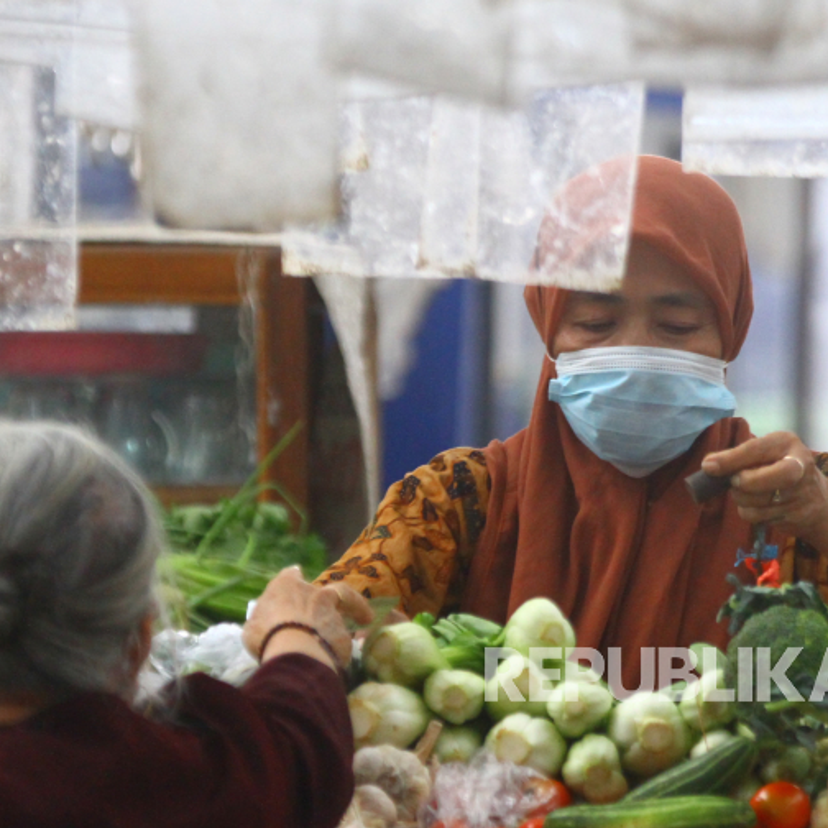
- camera range to the blue surgical mask (metres): 1.72
- camera range to the glass display case (metres): 3.41
- camera range to the red plastic tray (metres): 3.36
- camera range to pixel 59,20 (metres): 1.38
- camera range to pixel 751,692 (metres): 1.40
